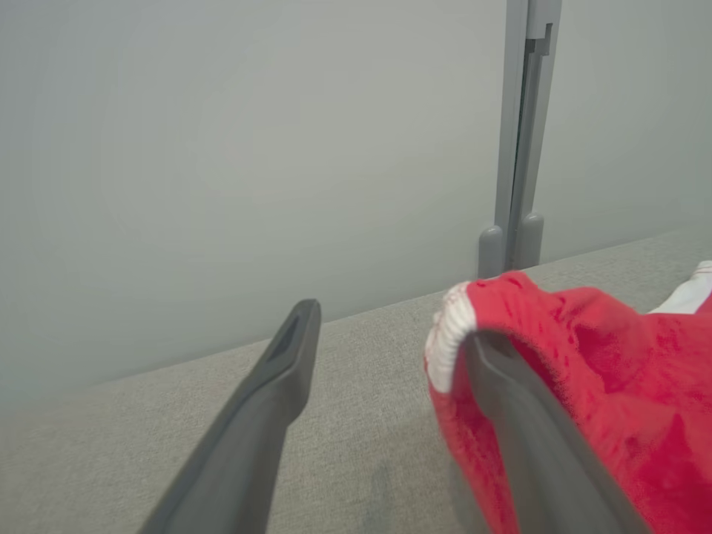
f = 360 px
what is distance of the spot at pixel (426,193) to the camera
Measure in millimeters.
around 496 mm
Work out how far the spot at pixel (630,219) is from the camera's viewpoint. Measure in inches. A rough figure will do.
around 24 in
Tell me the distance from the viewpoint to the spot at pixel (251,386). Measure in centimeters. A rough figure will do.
around 8 cm
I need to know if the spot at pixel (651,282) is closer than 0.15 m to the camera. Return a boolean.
false
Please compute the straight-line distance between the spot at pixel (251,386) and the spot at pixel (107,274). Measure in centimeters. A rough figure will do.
around 48 cm
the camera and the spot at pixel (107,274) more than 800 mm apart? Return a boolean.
false
